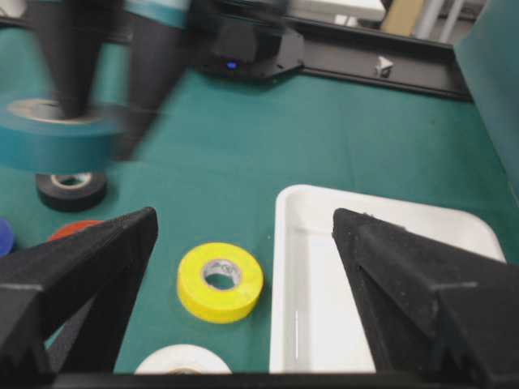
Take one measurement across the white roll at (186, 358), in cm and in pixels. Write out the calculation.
Actual size ~ 5.5 cm
Opposite edges: (144, 359), (220, 358)
Apparent size = sqrt((220 - 144)**2 + (359 - 358)**2) = 76 px
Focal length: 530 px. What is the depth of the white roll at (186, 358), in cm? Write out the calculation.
Distance from the camera = focal length * actual size / apparent size = 530 * 5.5 / 76 = 38.4 cm
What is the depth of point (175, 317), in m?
0.429
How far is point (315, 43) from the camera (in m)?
0.840
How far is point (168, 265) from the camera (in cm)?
46.6
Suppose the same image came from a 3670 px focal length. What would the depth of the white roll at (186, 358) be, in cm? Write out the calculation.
Distance from the camera = focal length * actual size / apparent size = 3670 * 5.5 / 76 = 265.6 cm
